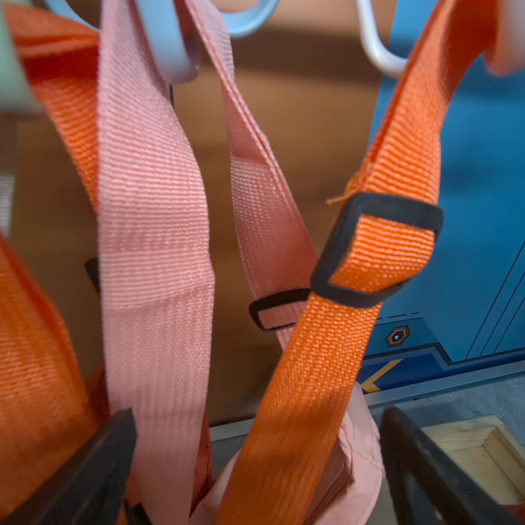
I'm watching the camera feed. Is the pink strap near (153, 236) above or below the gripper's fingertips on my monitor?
above
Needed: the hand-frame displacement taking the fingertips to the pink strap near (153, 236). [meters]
0.032 to the left, 0.054 up, 0.020 forward
